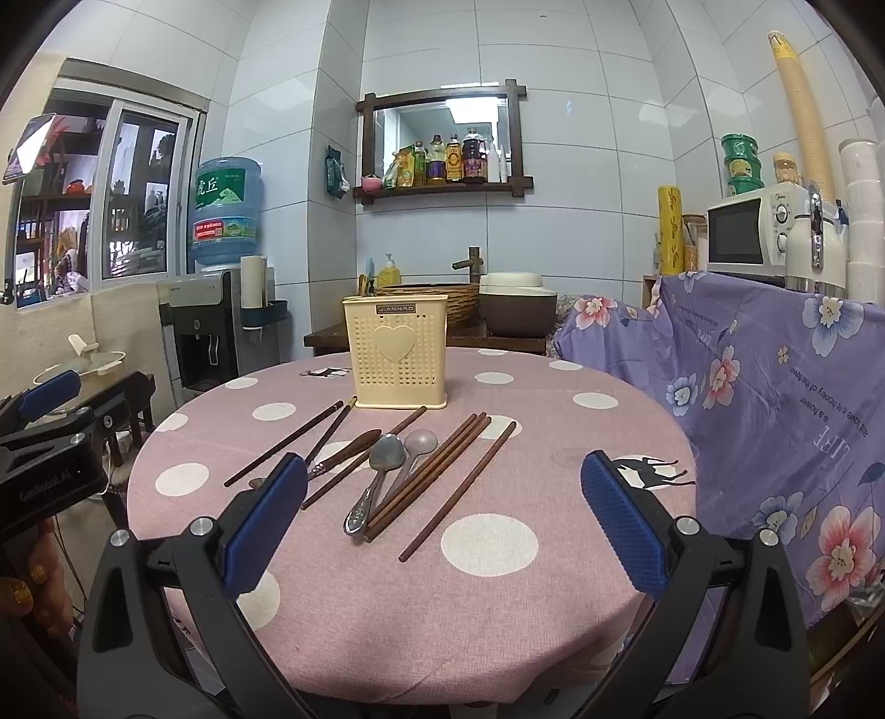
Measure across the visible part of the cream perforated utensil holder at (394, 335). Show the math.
Actual size: about 13.2 cm
Edges: (351, 352), (445, 351)
Apparent size = sqrt((445 - 351)^2 + (352 - 351)^2) = 94 px
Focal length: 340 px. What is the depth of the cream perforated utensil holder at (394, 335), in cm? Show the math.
Distance from the camera = focal length * actual size / apparent size = 340 * 13.2 / 94 = 47.7 cm
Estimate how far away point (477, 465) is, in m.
0.33
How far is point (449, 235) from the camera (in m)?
1.39
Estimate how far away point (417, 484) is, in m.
0.29
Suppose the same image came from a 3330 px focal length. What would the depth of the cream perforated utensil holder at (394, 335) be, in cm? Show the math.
Distance from the camera = focal length * actual size / apparent size = 3330 * 13.2 / 94 = 467.6 cm
